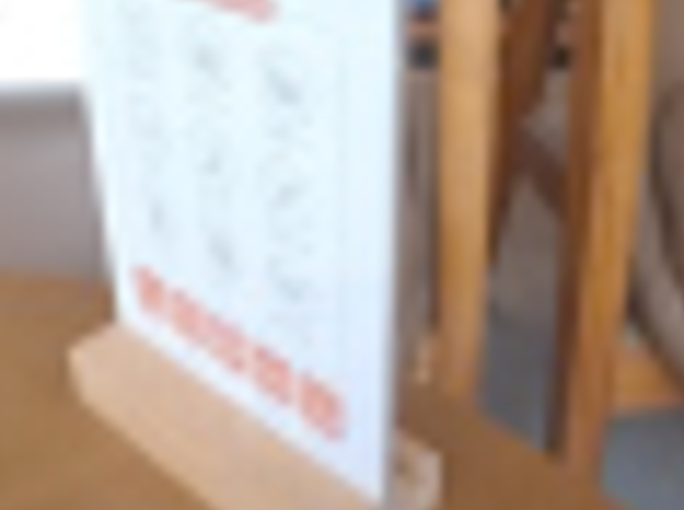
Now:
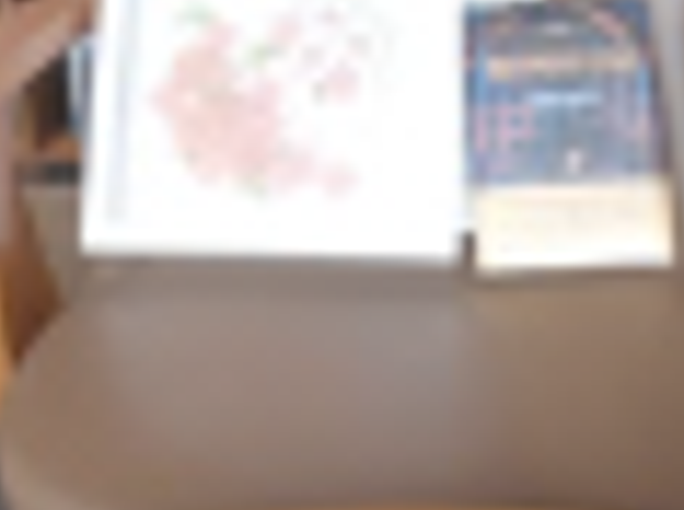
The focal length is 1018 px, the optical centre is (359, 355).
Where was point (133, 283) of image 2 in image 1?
out of view
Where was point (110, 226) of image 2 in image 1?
out of view
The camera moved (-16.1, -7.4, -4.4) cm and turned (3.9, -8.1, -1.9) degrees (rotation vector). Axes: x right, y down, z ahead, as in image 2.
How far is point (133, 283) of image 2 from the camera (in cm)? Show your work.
In image 1: out of view, so can't triangulate
Depth by eye: about 75.5 cm
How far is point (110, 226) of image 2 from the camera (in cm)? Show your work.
In image 1: out of view, so can't triangulate
Depth by eye: about 76.4 cm
